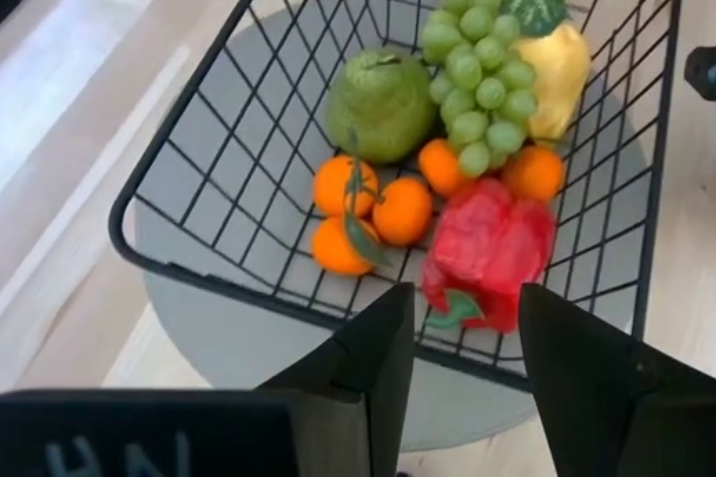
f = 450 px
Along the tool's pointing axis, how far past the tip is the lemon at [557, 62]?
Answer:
Looks like 0.23 m.
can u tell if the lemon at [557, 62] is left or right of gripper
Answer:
For the lemon at [557, 62], it's right.
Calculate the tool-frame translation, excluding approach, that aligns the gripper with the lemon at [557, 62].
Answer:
The gripper should go 0.08 m to the right and 0.06 m up.
